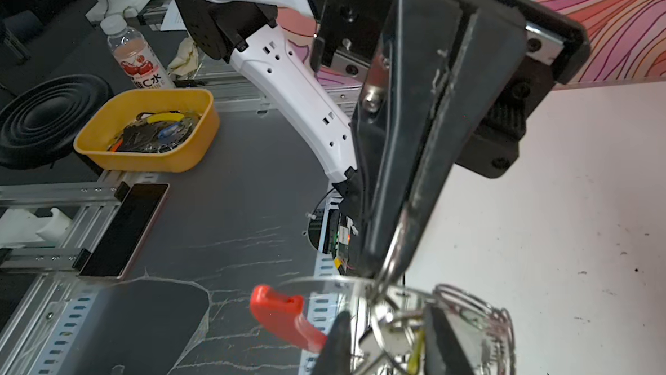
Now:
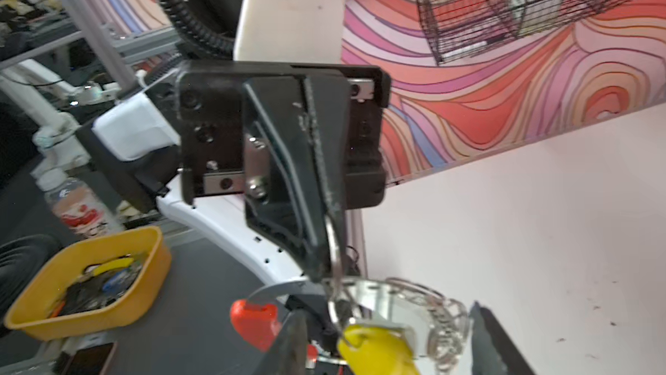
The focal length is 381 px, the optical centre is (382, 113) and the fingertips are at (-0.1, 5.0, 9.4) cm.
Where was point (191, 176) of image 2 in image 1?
[323, 47]
